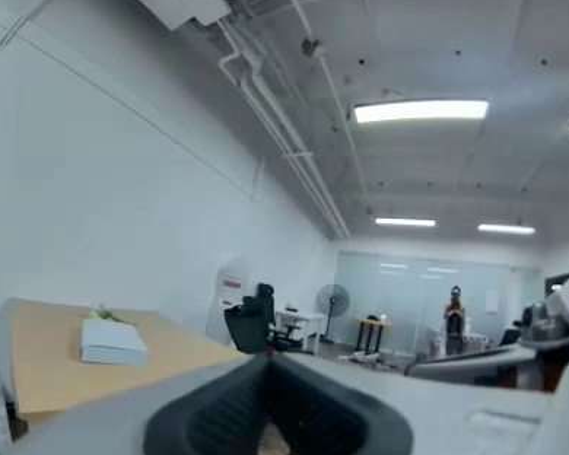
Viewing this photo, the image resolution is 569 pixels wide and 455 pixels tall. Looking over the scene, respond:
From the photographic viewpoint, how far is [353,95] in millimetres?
2601

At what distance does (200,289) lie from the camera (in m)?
1.911

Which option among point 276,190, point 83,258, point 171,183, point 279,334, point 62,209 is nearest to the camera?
point 62,209

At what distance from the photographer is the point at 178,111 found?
5.457 feet

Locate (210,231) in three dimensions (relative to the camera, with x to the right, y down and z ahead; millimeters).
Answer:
(-706, 29, 2043)

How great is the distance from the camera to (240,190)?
2459 millimetres

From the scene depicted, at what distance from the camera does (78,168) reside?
0.988m

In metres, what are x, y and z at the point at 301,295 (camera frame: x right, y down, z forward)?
(0.345, 1.333, 4.214)

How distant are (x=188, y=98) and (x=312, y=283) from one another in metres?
4.156

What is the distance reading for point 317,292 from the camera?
5129mm

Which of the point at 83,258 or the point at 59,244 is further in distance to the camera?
the point at 83,258

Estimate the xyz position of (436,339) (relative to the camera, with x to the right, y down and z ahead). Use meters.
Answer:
(3.136, 2.176, 3.709)

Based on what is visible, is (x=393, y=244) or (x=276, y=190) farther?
(x=393, y=244)

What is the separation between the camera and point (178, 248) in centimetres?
170.3

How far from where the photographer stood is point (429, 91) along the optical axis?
7.080 ft

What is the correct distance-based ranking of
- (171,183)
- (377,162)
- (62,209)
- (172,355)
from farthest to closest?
(377,162) → (171,183) → (62,209) → (172,355)

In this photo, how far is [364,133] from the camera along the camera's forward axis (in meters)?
3.378

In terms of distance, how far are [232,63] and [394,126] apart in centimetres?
251.0

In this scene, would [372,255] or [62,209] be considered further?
[372,255]

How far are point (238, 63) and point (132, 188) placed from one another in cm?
146.0

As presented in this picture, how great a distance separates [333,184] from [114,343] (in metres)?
4.364

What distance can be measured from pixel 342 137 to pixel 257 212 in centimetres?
206.8

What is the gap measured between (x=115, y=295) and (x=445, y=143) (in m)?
4.480
